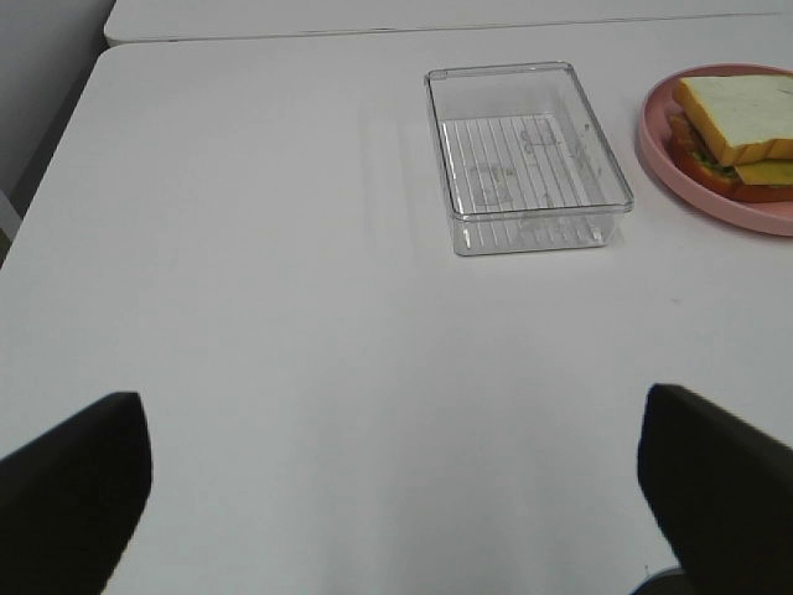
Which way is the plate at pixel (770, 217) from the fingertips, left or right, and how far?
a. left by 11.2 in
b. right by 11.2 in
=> b
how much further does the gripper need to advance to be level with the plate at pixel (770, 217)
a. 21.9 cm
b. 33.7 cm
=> b
